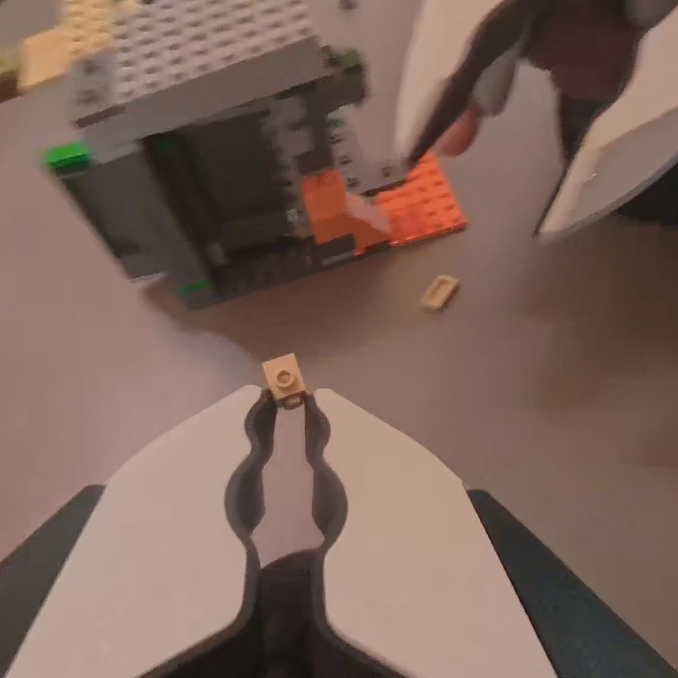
Q1. How far from the camera would you say the surface at (96, 670) is (cm)? No need to be exact. Leave out the unit.
A1. 6

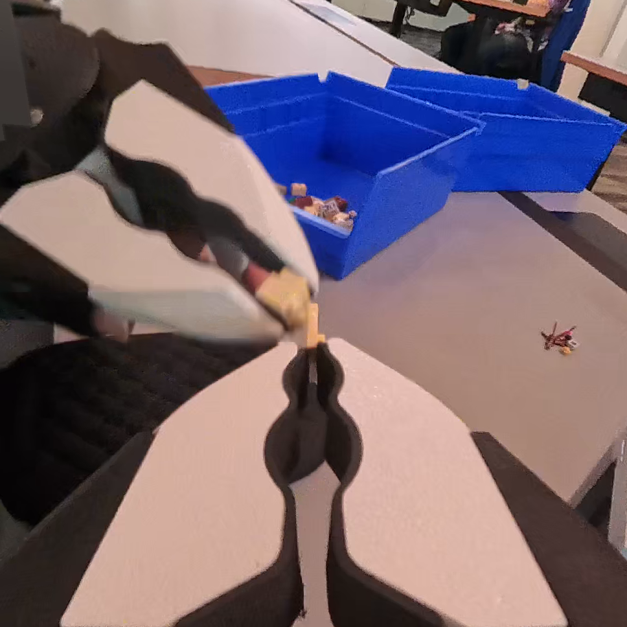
Q2. How far from the camera would you say the surface at (267, 605) is (cm)? No need to be exact. Leave out the unit.
A2. 7

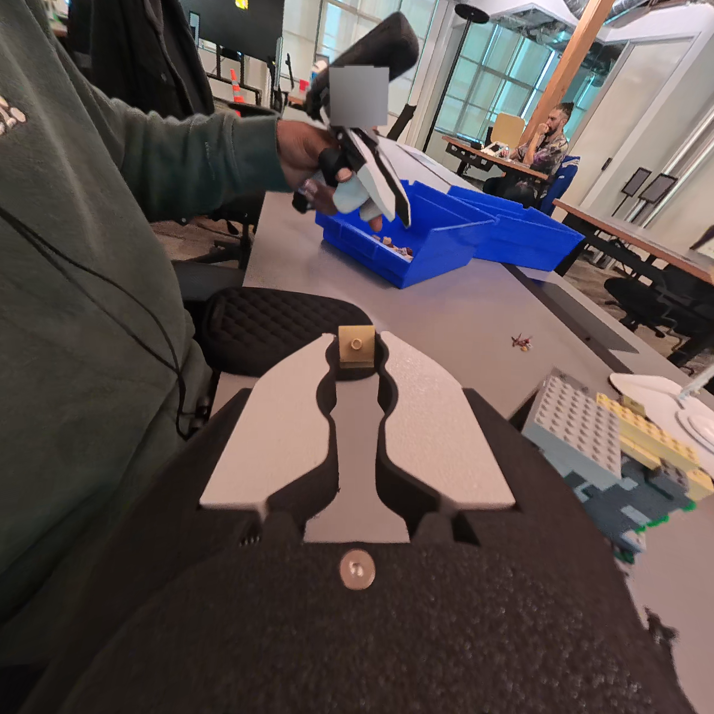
Q3. How far from the camera would you say the small tan one-stud brick at (356, 348) is (cm)? No need to be exact. Leave out the unit.
A3. 13

